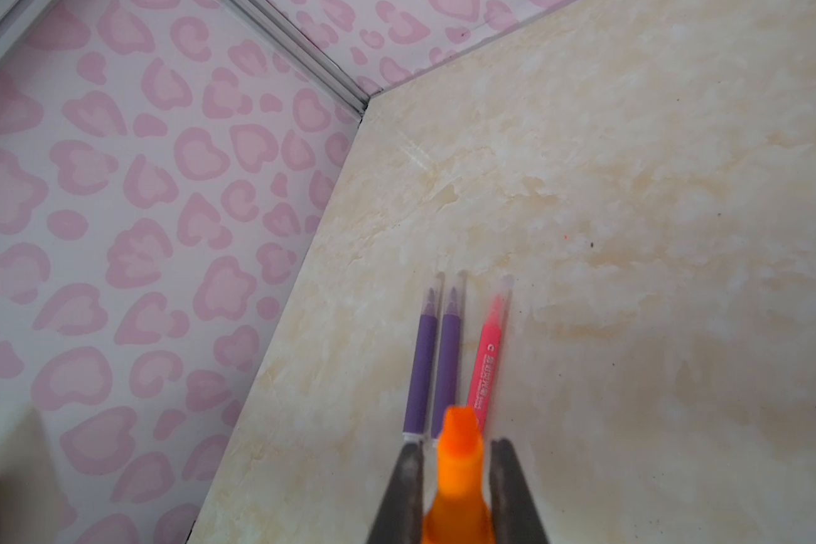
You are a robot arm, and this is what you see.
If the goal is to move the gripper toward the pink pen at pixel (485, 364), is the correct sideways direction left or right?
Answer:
Right
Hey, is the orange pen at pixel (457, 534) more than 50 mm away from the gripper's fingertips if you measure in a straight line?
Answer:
No
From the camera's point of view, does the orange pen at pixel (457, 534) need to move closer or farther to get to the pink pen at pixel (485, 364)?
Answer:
Farther
